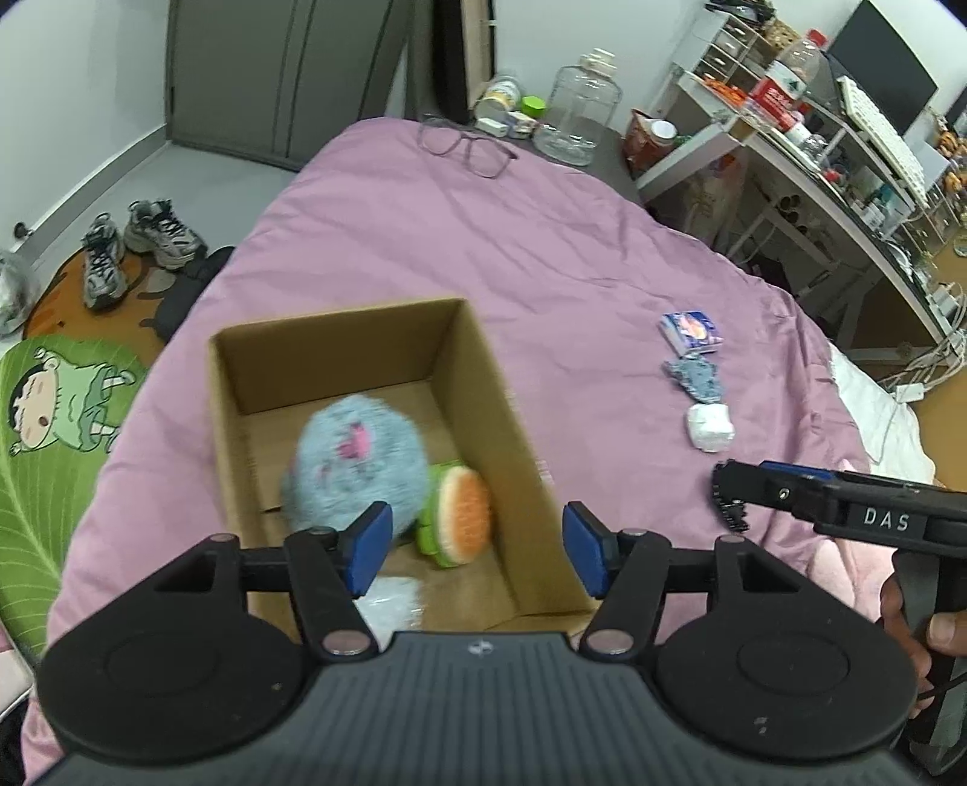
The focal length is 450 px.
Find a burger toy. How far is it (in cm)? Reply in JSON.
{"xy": [462, 513], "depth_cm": 25.7}
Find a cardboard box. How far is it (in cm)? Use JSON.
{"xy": [503, 398], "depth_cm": 25.7}
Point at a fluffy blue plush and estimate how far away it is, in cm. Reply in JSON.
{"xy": [357, 459], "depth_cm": 23.0}
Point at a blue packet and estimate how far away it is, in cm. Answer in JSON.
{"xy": [692, 329], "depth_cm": 47.8}
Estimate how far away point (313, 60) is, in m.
0.89
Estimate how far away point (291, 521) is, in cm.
22.6
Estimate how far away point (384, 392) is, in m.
0.33
